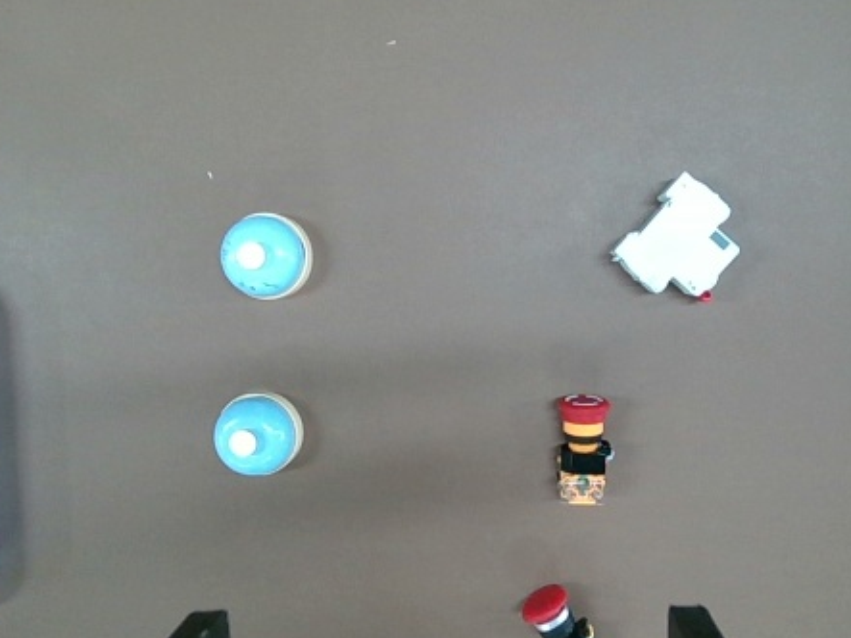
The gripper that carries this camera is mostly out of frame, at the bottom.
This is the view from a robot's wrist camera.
What's the sideways correction so the jaws line up with the red-topped button at x=546, y=602?
Around 5.1 cm right.
How far forward along the gripper's axis does the red-topped button at x=546, y=602 sit relative to the gripper's fingertips?
38.2 cm from the fingertips.
